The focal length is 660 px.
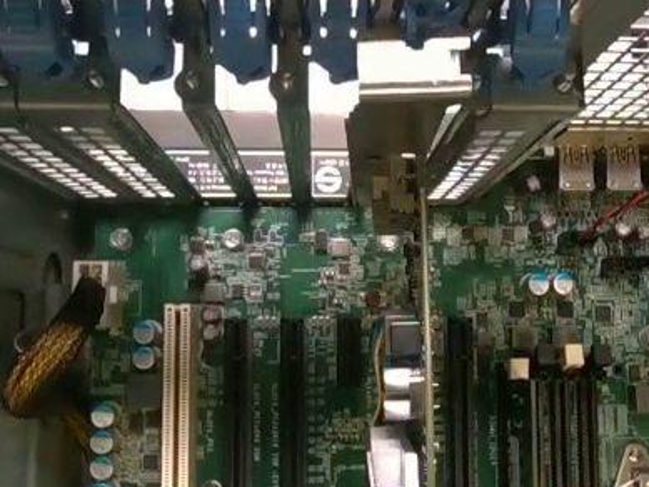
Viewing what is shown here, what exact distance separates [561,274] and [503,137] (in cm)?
9.6

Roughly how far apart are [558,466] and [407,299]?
0.083m

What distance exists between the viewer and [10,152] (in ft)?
0.578

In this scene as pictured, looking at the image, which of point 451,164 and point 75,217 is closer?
point 451,164

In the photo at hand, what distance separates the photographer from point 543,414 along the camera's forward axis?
0.239m

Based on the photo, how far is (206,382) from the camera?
0.792ft

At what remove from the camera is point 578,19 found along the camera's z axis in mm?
144

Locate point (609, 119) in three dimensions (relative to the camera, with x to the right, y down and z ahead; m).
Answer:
(0.094, -0.041, 0.215)

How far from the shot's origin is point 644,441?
0.241 m

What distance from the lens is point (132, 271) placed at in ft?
0.811

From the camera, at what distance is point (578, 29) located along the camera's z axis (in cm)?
14.8

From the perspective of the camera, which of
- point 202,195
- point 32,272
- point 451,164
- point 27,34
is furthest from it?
point 202,195

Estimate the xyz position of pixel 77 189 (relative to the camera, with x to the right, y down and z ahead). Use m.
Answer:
(-0.082, -0.018, 0.222)

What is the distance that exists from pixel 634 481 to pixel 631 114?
13.4 cm

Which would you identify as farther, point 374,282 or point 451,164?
point 374,282

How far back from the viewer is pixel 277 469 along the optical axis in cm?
23.7

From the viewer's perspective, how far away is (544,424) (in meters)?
0.238

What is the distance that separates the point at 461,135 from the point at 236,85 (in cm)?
5.8

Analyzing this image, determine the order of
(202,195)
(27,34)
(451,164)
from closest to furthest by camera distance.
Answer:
(27,34) → (451,164) → (202,195)

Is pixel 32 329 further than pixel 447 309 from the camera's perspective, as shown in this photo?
No

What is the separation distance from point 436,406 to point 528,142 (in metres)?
0.111

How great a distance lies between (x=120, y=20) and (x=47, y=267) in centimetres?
12.2

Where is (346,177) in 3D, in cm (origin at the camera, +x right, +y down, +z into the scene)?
(0.9, -2.5, 25.3)
